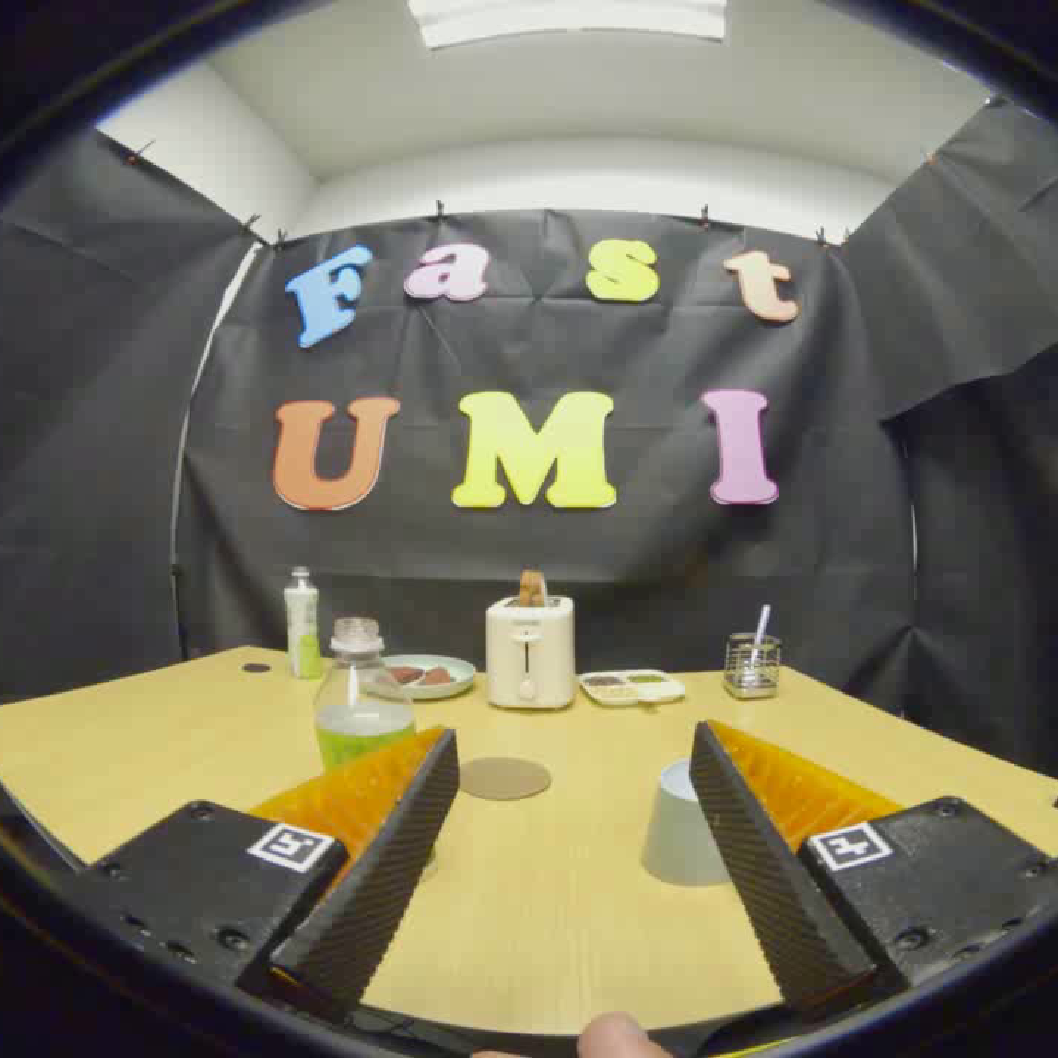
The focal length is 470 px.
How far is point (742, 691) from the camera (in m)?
0.672
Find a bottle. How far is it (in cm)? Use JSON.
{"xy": [362, 707], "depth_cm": 21.3}
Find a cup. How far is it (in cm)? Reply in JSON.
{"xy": [681, 857], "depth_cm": 22.1}
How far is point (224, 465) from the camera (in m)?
0.888
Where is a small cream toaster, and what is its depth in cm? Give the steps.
Pixel: (531, 629)
Endpoints: (485, 654), (573, 651)
Span in the image = √((573 - 485)² + (654 - 651)²) = 88 px
Real span ≈ 12.7 cm
Depth = focal length × real span / span in the image = 470 × 12.7 / 88 = 67.8 cm
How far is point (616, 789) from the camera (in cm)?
38.0
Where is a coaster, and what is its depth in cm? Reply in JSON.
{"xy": [498, 776], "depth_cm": 39.7}
